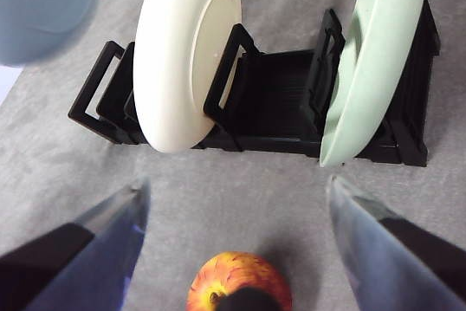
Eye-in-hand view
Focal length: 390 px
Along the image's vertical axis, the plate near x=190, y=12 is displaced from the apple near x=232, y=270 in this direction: up.
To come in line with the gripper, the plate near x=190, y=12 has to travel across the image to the right.
